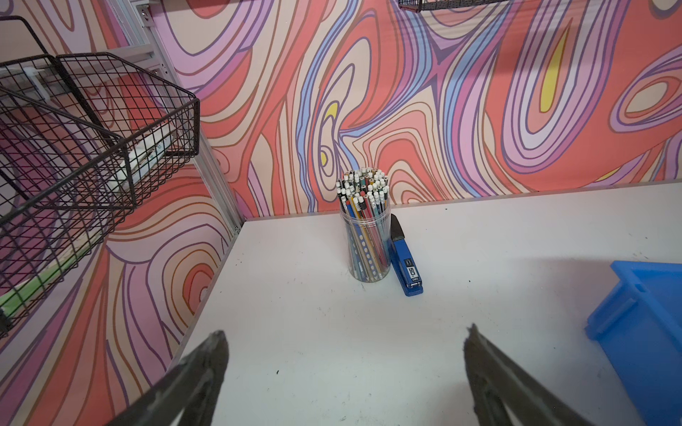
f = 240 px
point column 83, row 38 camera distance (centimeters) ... 32.5
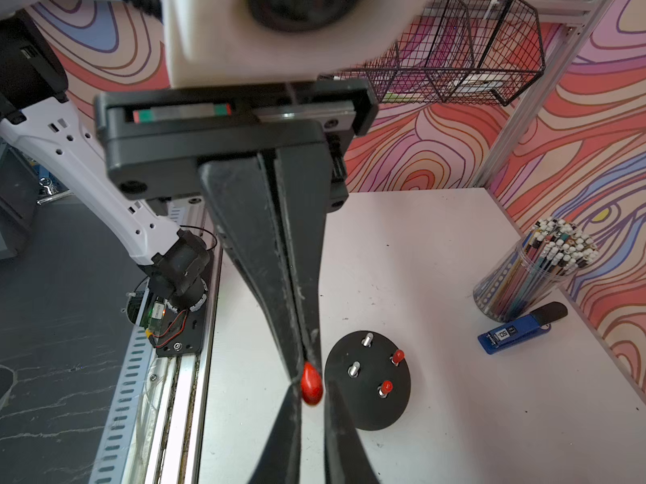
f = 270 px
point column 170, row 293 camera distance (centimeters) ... 40.7
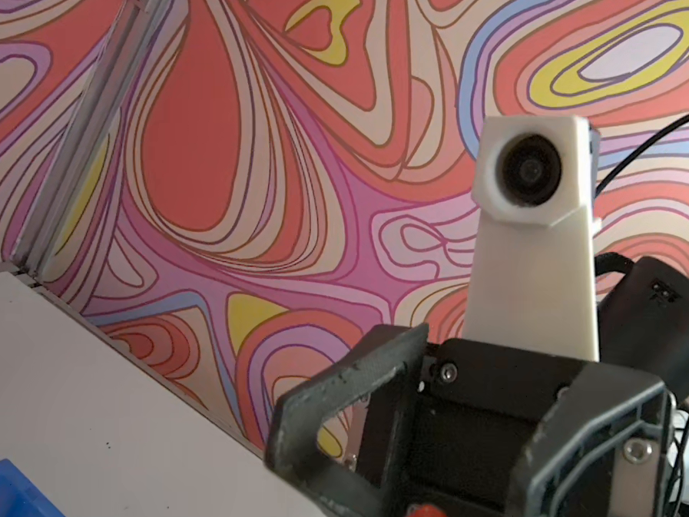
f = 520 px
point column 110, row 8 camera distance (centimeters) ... 77.0
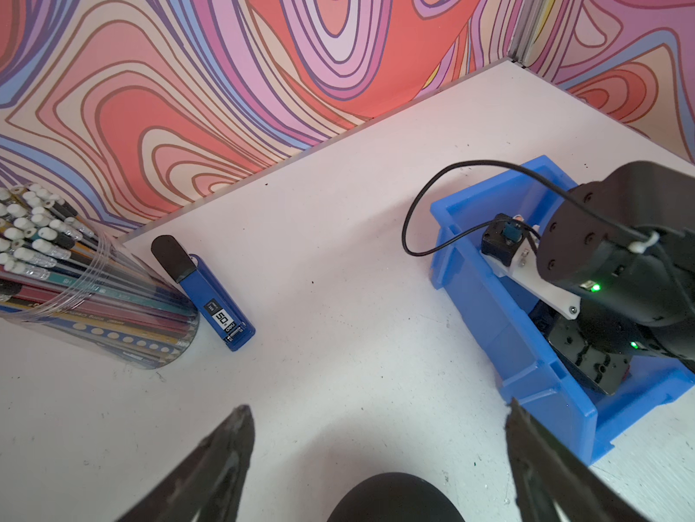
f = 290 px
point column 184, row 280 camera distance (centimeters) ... 35.0
